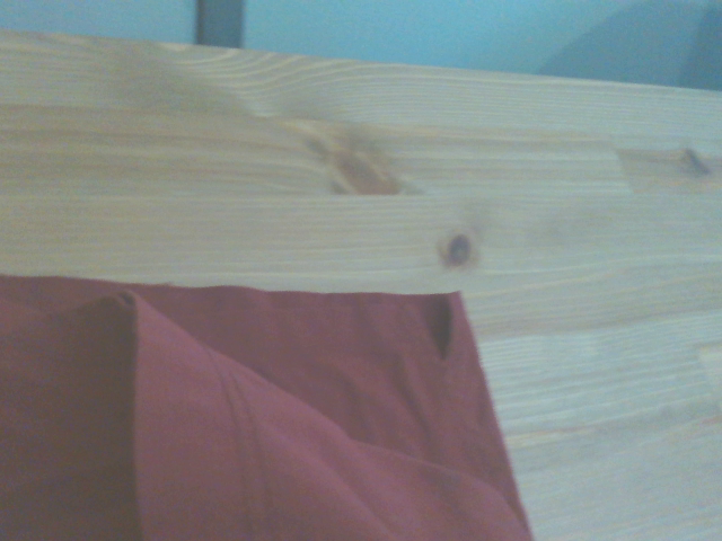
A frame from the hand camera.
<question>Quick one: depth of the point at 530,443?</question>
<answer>About 29.7 cm from the camera.</answer>
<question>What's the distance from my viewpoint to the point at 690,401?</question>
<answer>34.0 cm.</answer>
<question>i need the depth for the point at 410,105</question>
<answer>Estimated at 37.6 cm.</answer>
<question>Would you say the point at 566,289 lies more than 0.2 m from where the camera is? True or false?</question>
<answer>true</answer>
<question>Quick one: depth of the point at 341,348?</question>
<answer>Looks like 28.6 cm.</answer>
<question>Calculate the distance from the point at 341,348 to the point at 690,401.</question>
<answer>~18.2 cm</answer>
